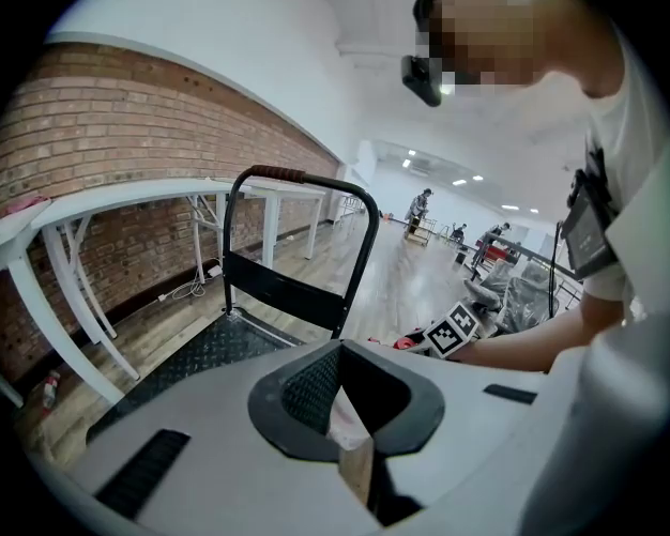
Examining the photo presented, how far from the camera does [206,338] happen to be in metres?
0.539

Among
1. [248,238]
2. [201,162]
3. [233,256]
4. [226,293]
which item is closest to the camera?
[233,256]

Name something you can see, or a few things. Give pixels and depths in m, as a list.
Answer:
- cart handle (303, 180): 0.405 m

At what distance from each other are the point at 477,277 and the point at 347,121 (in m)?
3.229

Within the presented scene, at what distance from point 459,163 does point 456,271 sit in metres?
2.206

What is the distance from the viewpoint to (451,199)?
4100 mm

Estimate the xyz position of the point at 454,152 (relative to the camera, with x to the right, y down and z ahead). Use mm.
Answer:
(2363, -2288, 2327)

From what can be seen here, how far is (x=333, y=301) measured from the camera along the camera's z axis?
0.460 metres

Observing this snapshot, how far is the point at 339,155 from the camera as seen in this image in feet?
8.414

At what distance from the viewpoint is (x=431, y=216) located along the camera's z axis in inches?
176.18

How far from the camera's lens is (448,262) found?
3254 millimetres

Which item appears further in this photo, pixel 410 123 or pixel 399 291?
pixel 410 123

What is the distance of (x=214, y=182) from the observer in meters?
0.655

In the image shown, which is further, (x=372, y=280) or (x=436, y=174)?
(x=436, y=174)

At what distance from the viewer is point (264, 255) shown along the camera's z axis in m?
1.042

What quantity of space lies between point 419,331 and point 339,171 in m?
3.533

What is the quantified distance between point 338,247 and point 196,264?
1.771m

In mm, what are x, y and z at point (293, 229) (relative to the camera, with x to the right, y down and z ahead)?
(-615, -575, 2333)
